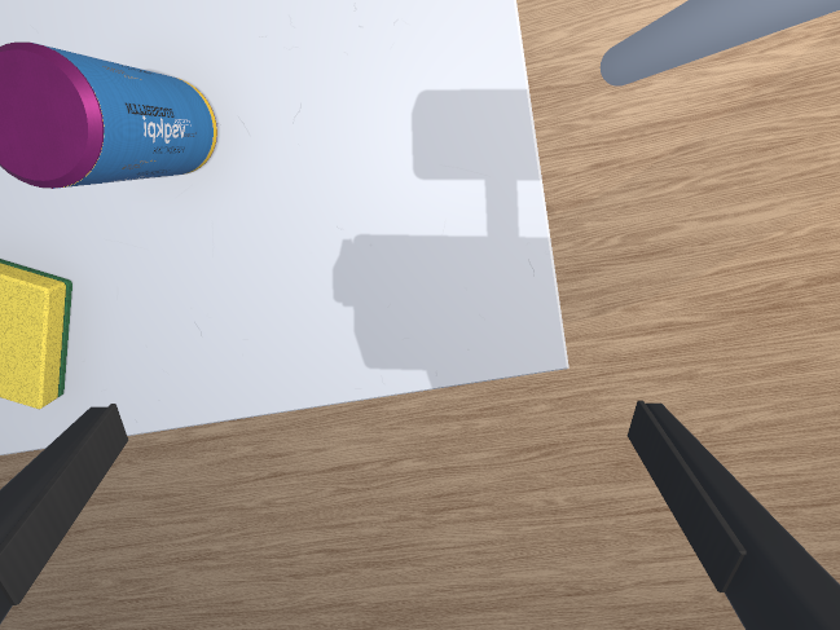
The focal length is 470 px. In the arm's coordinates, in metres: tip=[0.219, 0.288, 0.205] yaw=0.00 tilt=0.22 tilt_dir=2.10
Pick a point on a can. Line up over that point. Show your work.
Can: at (86, 118)
Spot straight below the gripper: (431, 225)
Offset right in the picture ≈ -0.156 m
Offset up in the picture ≈ 0.067 m
Picture right, in the arm's axes = (cos(yaw), sin(yaw)) = (cos(0.00), sin(0.00)) = (1.000, 0.000)
Picture up, in the arm's axes = (-sin(yaw), cos(yaw)) = (0.000, 1.000)
Move = offset right · picture right + offset up · picture up = -0.156 · (1.000, 0.000) + 0.067 · (0.000, 1.000) = (-0.156, 0.067) m
Goal = tip + move = (0.219, 0.288) + (-0.156, 0.067) = (0.063, 0.355) m
Distance to move = √((-0.156)² + 0.067²) = 0.170 m
Lined up to begin with (within 0.02 m)? 0.170 ≥ 0.02, so no
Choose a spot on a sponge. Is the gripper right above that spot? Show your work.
Sponge: at (13, 331)
Spot straight below the gripper: (431, 225)
Offset right in the picture ≈ -0.320 m
Offset up in the picture ≈ -0.085 m
Picture right, in the arm's axes = (cos(yaw), sin(yaw)) = (cos(0.00), sin(0.00)) = (1.000, 0.000)
Picture up, in the arm's axes = (-sin(yaw), cos(yaw)) = (0.000, 1.000)
Move = offset right · picture right + offset up · picture up = -0.320 · (1.000, 0.000) + (-0.085) · (0.000, 1.000) = (-0.320, -0.085) m
Goal = tip + move = (0.219, 0.288) + (-0.320, -0.085) = (-0.101, 0.203) m
Distance to move = √((-0.320)² + (-0.085)²) = 0.331 m
Lined up (within 0.02 m)? 0.331 ≥ 0.02, so no
